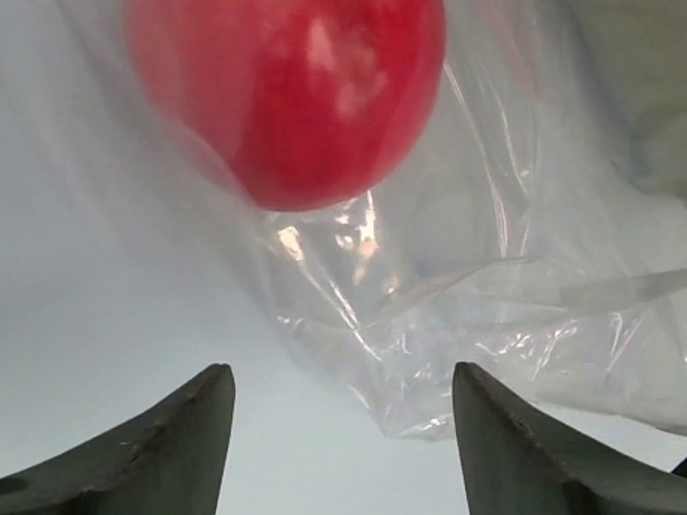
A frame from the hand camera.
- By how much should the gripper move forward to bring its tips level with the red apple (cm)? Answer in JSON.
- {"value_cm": 4.2}
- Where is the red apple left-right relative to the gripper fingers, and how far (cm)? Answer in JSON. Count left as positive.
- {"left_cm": 0.8}
